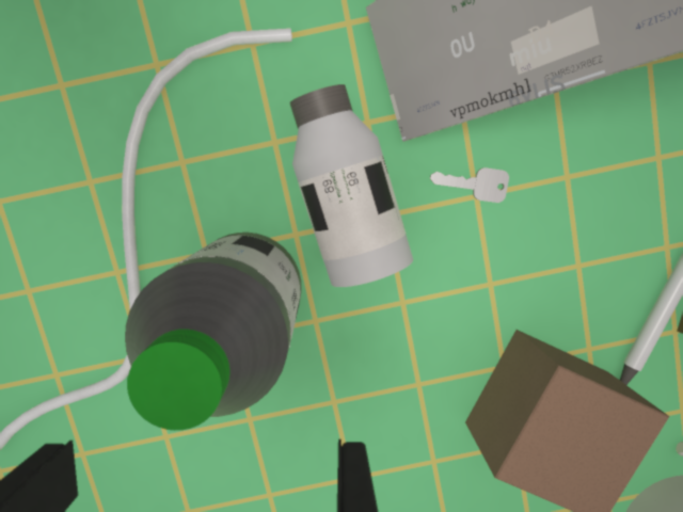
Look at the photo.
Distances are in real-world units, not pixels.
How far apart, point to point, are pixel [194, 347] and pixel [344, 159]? 0.12m
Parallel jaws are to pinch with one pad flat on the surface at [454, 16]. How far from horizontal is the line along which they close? 38 deg
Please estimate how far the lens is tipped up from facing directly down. 10 deg
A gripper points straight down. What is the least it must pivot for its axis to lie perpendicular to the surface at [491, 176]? 0 deg
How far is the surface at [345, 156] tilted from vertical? 81 deg
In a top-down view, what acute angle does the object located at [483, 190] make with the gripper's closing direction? 8 deg
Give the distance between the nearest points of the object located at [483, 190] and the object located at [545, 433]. 0.08m
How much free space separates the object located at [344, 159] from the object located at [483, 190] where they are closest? 0.03m
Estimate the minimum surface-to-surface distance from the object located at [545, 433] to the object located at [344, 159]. 0.08m
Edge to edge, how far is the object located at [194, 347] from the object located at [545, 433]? 0.13m
